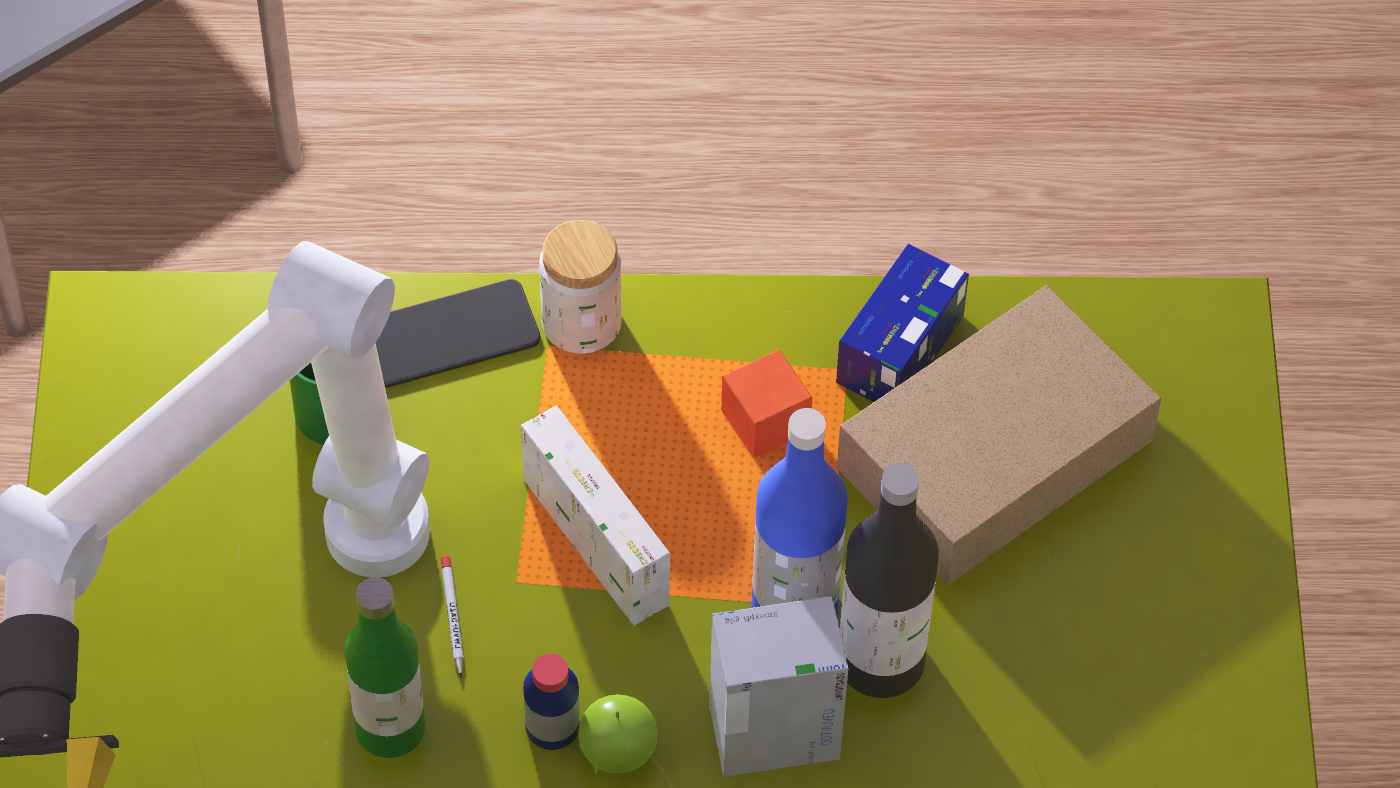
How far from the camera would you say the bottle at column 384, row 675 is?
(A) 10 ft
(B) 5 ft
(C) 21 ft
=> A
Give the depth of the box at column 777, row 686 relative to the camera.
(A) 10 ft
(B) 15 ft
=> A
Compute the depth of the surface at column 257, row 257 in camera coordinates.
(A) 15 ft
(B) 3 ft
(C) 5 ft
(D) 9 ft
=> A
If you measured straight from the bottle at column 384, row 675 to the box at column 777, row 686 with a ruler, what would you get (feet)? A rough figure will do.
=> 1 ft
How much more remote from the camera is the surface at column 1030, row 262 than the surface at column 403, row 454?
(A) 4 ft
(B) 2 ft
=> A
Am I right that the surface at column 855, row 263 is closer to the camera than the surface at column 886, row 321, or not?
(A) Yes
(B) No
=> B
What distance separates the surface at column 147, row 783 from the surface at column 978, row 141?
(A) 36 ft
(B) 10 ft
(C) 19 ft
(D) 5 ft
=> D
